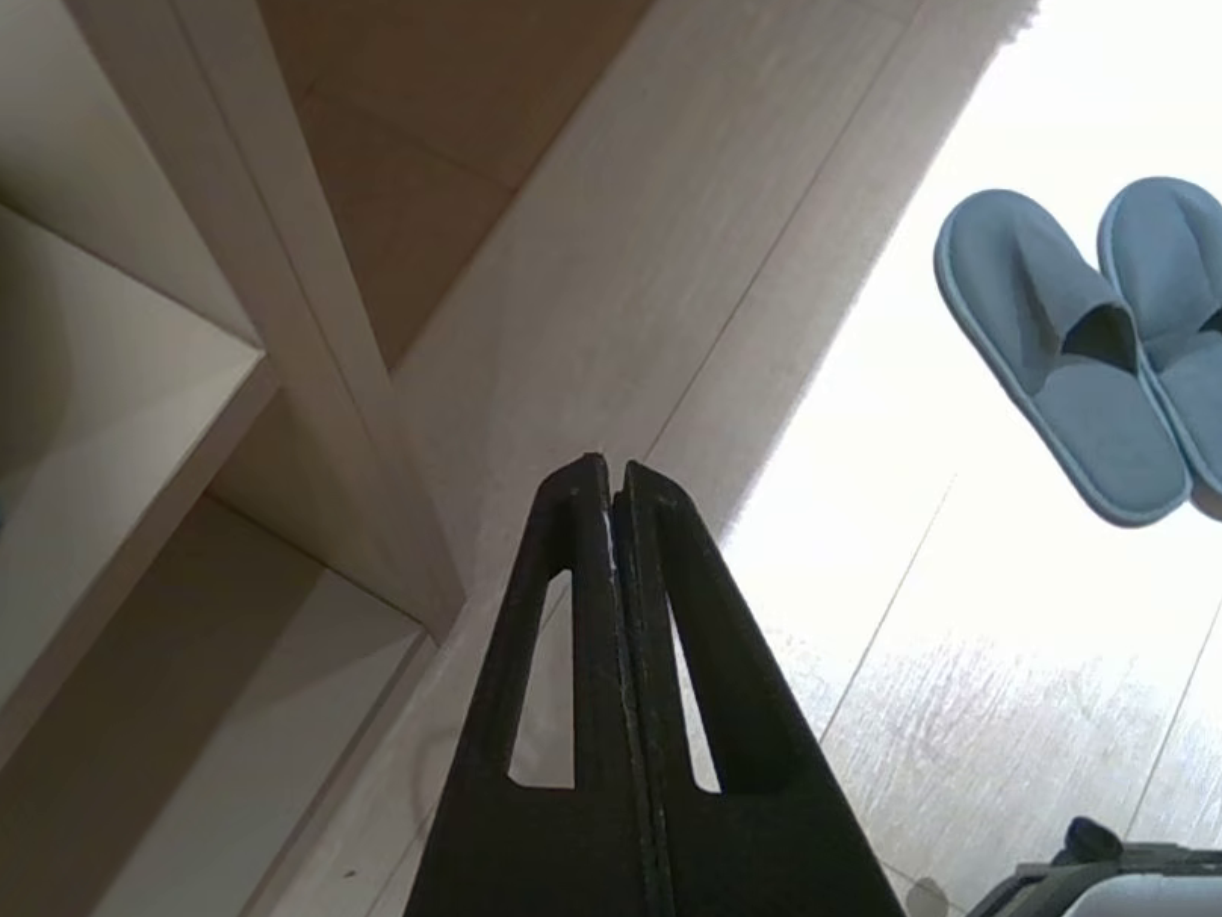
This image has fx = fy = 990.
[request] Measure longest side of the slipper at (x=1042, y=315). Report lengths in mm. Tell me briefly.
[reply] From one end to the other, the slipper at (x=1042, y=315) is roughly 271 millimeters.
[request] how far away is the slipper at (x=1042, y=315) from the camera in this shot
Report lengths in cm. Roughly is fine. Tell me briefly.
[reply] The camera is separated from the slipper at (x=1042, y=315) by 68 centimeters.
